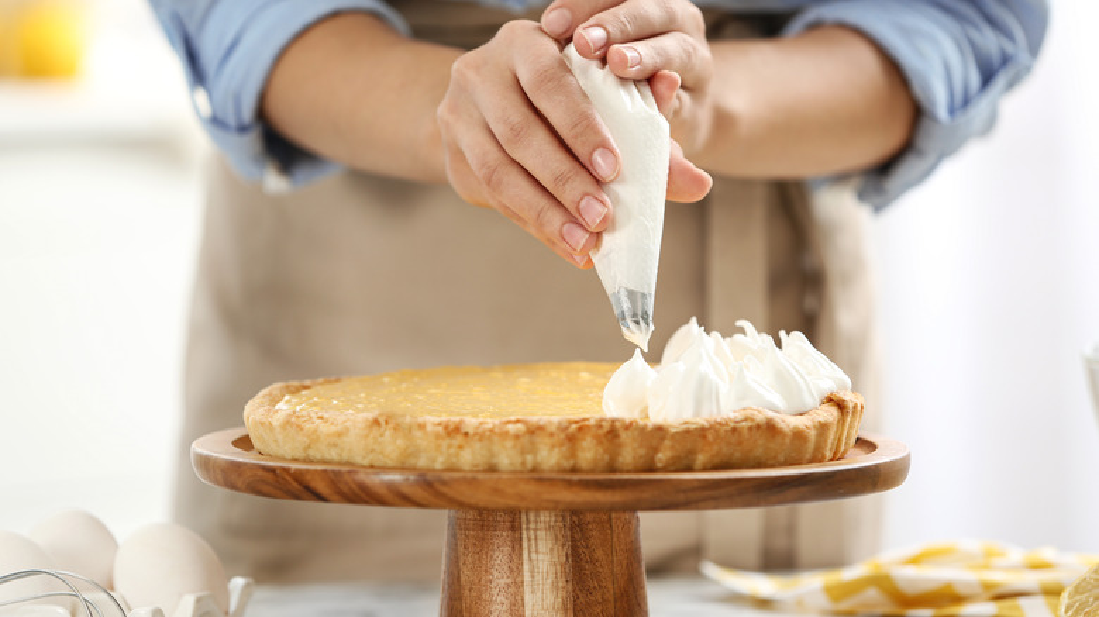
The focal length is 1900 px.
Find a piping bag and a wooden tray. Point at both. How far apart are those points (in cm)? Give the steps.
Piping bag: pixel (630, 193), depth ≈ 84.4 cm
Wooden tray: pixel (547, 490), depth ≈ 72.6 cm
Gap in the image plane ≈ 12.6 cm
Depth gap = 84.4 − 72.6 = 11.8 cm
Total distance = √(gap in the image plane² + depth gap²) = √(12.6² + 11.8²) = 17.3 cm
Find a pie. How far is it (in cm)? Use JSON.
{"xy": [527, 426], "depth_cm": 75.9}
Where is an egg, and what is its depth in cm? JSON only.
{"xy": [78, 544], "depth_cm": 90.6}
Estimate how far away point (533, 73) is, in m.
0.854
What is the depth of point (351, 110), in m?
1.098
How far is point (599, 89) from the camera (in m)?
0.859
